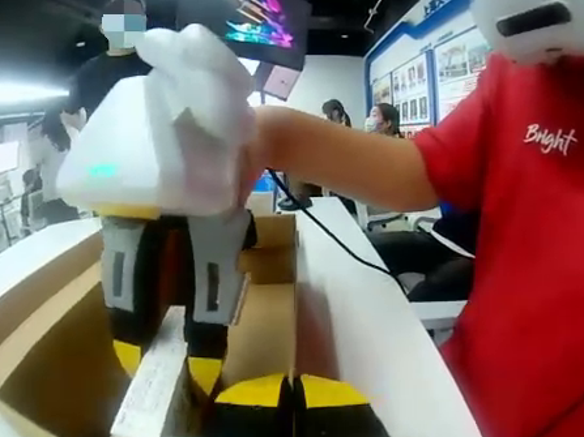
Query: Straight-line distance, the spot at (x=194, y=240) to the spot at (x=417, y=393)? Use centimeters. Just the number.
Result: 20.4
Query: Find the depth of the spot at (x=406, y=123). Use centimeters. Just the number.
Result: 284.2
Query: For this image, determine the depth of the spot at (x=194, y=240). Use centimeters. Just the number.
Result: 13.6
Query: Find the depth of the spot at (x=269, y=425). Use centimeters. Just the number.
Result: 6.5
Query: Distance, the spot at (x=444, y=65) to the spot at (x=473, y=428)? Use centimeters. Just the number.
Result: 252.0
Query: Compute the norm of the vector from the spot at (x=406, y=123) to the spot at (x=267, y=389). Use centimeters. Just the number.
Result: 327.9
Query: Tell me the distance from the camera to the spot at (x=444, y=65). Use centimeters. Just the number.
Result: 180.3
